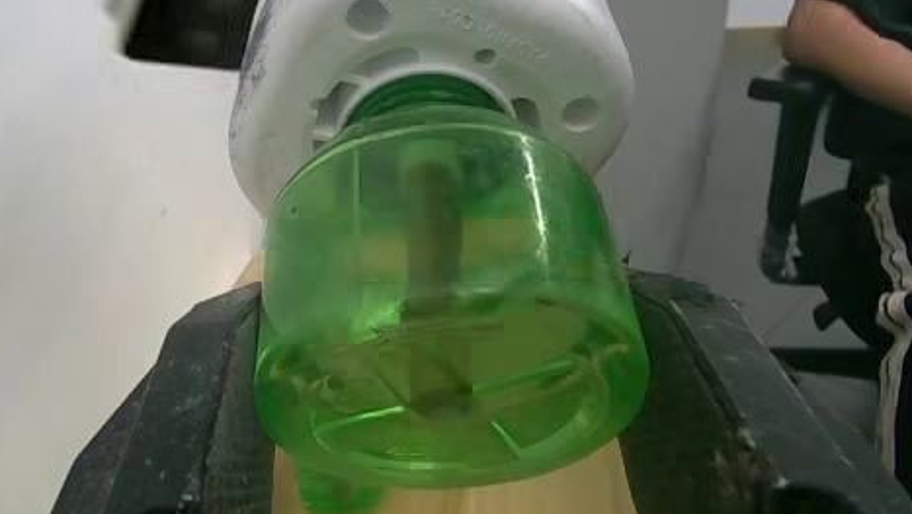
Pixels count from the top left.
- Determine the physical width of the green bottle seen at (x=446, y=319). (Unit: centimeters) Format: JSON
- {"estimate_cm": 3.9}
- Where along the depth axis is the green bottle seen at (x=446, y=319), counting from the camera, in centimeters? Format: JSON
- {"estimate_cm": 7.5}
